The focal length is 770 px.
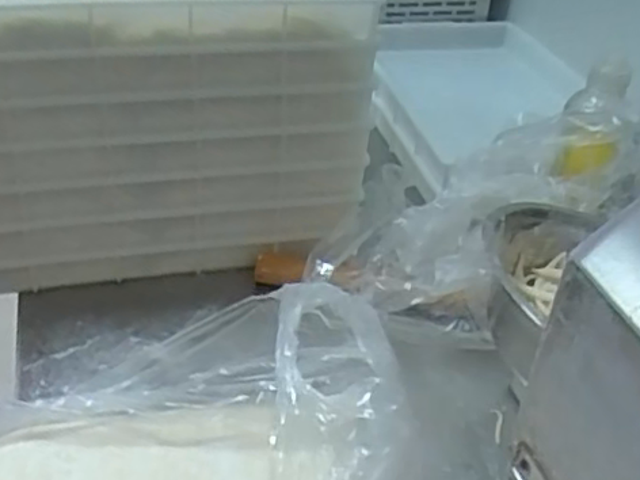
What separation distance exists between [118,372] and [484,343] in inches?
13.30

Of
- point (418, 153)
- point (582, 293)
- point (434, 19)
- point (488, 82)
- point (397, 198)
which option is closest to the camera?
point (582, 293)

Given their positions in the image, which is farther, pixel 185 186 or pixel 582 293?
pixel 185 186

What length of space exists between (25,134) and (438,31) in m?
0.787

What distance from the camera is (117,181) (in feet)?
2.329

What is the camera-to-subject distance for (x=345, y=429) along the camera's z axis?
0.435 metres

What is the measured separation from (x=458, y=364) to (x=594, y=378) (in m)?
0.456

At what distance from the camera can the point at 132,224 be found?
29.58 inches

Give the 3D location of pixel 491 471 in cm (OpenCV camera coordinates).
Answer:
(14.1, 18.9, 65.6)

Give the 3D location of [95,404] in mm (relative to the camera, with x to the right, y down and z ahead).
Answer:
(-176, 129, 613)

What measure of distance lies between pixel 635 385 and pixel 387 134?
2.709 ft

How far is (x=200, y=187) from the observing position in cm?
74.1

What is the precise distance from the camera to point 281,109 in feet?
2.346

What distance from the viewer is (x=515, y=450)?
35.8 centimetres

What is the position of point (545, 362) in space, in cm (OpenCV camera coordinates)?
(9.4, 5.1, 32.9)

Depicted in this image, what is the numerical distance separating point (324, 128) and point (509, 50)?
1.894ft

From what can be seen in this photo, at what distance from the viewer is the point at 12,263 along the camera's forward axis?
2.401 ft

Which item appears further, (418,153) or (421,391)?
(418,153)

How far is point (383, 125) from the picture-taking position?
3.534 feet

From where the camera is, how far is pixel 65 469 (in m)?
0.586

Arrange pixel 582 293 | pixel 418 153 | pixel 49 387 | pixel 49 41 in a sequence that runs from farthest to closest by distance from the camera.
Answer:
pixel 418 153, pixel 49 387, pixel 49 41, pixel 582 293

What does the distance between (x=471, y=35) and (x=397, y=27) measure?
0.122 meters

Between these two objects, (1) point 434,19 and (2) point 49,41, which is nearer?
(2) point 49,41
